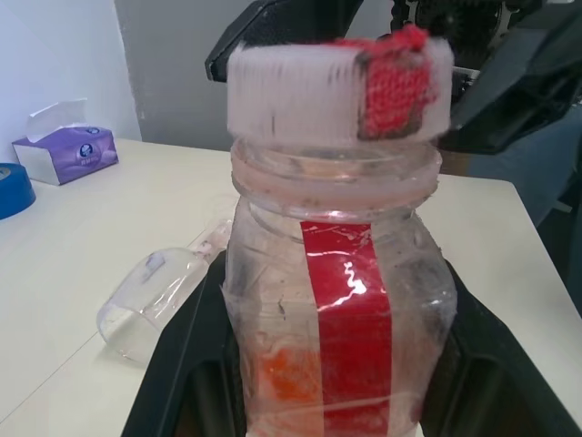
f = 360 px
* **viewer distance to the point at [248, 382]:** 2.6 inches
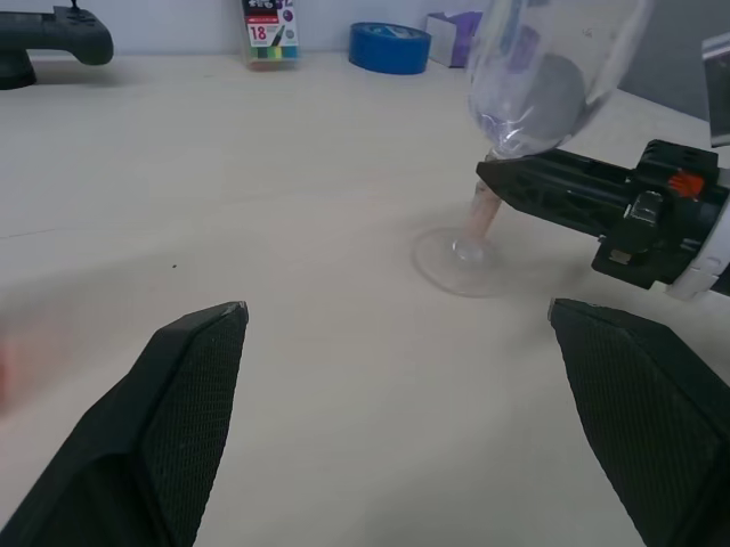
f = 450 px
* **viewer distance to the point at [637, 458]:** 2.8 inches
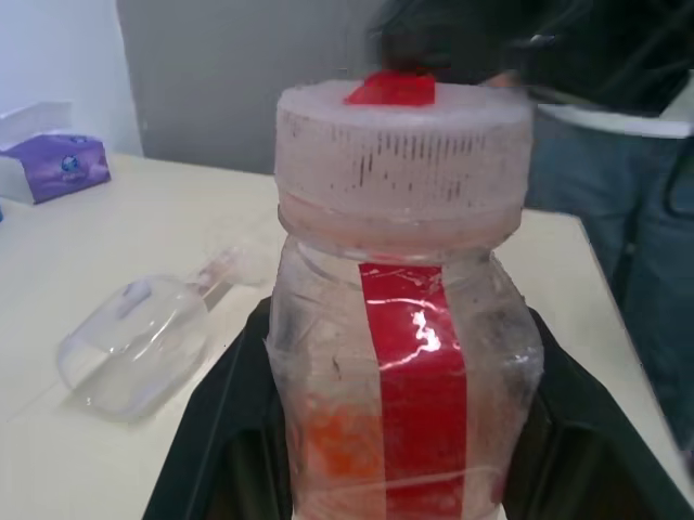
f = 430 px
* **viewer distance to the point at [242, 402]:** 2.4 inches
